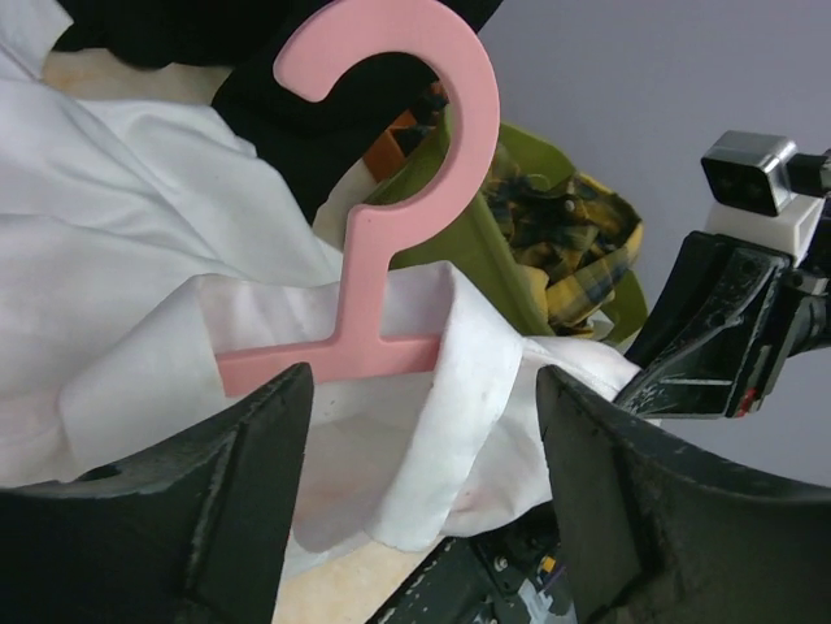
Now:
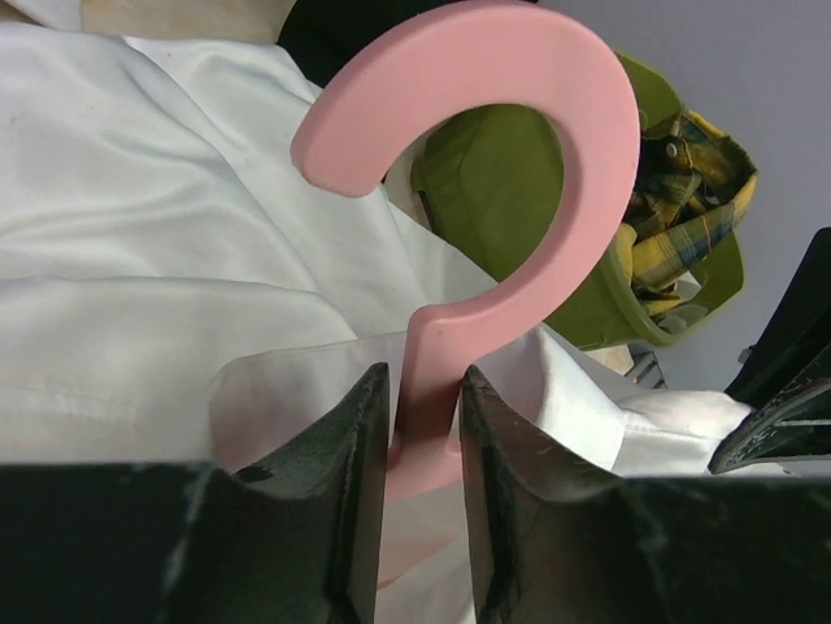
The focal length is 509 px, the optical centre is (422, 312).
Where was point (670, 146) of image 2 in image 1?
[568, 202]
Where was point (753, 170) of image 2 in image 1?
[639, 220]
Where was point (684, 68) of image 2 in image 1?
[573, 139]
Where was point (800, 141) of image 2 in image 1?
[673, 194]
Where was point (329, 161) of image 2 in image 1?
moved
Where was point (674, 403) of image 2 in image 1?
moved
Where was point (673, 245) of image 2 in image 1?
[580, 285]
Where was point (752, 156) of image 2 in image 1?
[637, 210]
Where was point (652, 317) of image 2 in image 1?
hidden
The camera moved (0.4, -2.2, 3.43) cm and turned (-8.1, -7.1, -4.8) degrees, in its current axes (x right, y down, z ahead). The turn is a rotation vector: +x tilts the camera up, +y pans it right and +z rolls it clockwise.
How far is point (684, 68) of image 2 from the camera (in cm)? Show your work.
Same point in image 1: (573, 139)
Lens distortion: small
Without the rotation = (573, 139) rotated by (8.1, 7.1, 4.8) degrees = (676, 61)
Disparity in x = 676 - 684 = -8 px, too small to triangulate
Depth ≈ 64.1 cm
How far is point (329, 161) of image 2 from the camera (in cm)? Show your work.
Same point in image 1: it moved, so can't triangulate
Depth ≈ 8.5 cm
